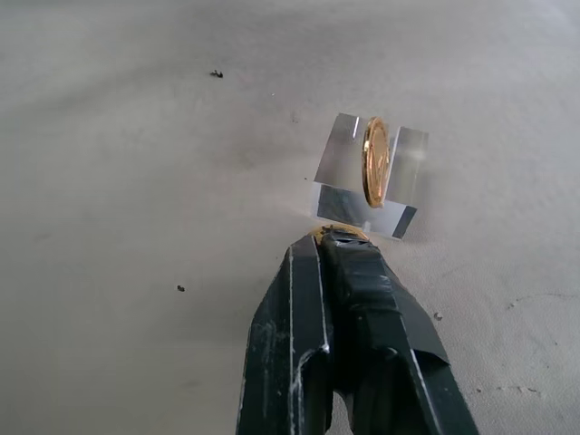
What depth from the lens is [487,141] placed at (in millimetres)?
132

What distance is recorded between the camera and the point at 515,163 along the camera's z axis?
127 mm

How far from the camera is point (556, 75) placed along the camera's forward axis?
0.15m

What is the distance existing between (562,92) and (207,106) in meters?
0.14

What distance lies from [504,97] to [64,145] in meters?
0.17

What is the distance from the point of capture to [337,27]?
17.0cm

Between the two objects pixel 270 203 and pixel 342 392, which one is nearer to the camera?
pixel 342 392

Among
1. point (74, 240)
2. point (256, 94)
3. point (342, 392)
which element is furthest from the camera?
point (256, 94)

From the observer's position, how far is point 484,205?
0.386ft

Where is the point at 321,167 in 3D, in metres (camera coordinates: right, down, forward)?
(0.011, -0.015, 0.106)

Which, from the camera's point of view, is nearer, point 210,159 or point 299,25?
point 210,159

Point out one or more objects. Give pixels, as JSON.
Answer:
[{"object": "clear block", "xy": [340, 163]}]

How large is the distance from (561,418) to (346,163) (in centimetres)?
8.2

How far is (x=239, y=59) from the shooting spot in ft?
0.52

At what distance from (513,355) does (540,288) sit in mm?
23

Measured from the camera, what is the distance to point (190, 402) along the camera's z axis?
0.09 m

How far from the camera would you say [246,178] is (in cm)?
12.5

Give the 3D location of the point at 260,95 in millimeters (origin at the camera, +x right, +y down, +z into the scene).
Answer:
(-10, -50, 147)
